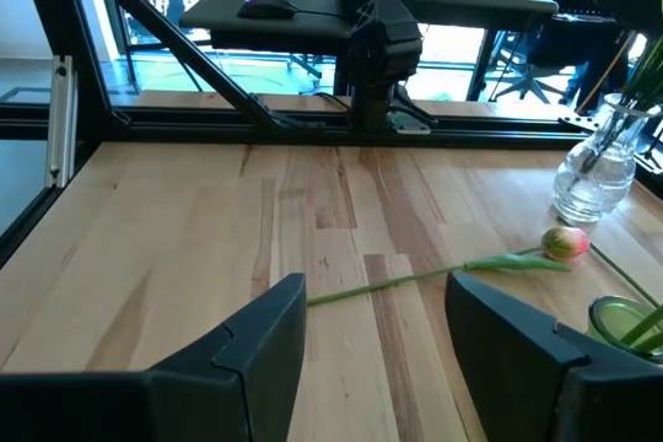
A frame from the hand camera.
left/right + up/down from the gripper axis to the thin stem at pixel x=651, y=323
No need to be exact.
Right by 12 centimetres and down by 5 centimetres
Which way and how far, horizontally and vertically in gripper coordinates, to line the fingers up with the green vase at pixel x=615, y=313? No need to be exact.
Right by 11 centimetres and down by 5 centimetres
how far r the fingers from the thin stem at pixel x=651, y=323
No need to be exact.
14 centimetres
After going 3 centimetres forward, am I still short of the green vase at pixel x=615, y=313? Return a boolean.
True
